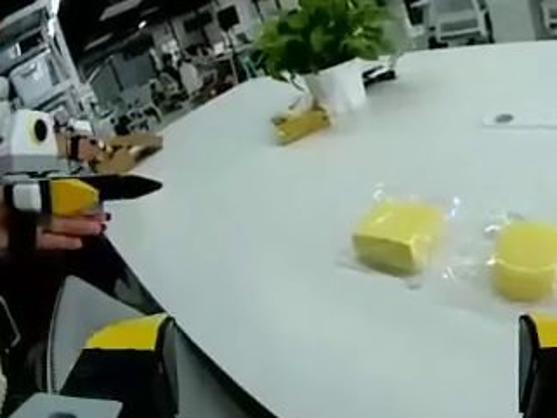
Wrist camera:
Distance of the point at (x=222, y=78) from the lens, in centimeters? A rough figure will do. 571 cm
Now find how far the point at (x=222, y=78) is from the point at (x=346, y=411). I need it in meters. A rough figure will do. 5.97 m
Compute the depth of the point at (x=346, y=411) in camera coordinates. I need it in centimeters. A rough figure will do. 28 cm
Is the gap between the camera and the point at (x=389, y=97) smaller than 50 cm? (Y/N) N
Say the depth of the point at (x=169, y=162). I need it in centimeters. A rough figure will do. 121 cm
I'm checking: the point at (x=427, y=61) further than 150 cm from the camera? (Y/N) N
